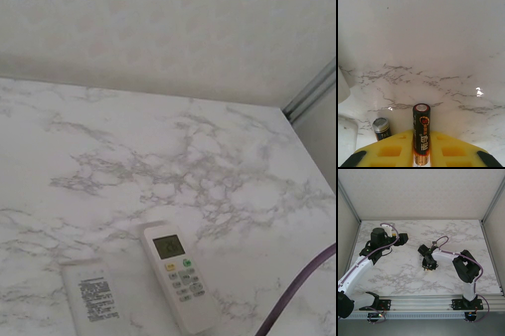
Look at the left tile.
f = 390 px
the white remote control at 90,305 horizontal offset from tool tip (millimetres): left: 54
the white remote control at 90,305 z-depth (millimetres): 374
